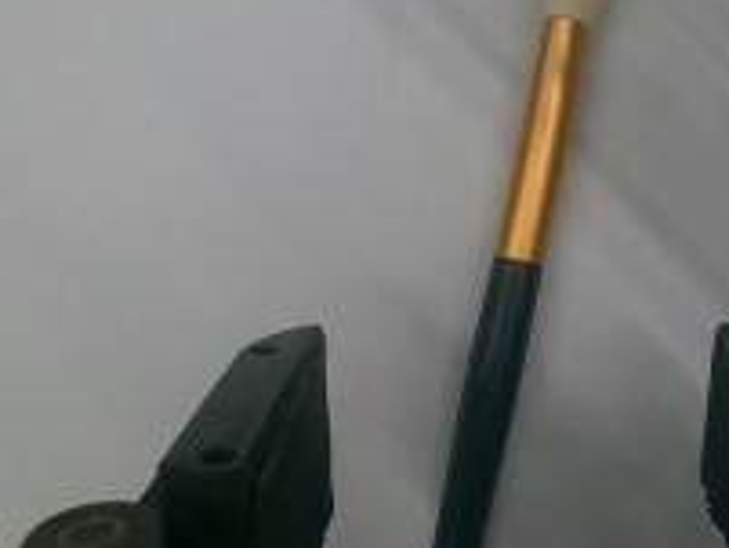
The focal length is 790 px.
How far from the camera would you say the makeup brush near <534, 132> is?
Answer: 0.112m.
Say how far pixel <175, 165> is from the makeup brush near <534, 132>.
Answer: 0.058m.
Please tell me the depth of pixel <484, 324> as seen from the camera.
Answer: 0.115m.
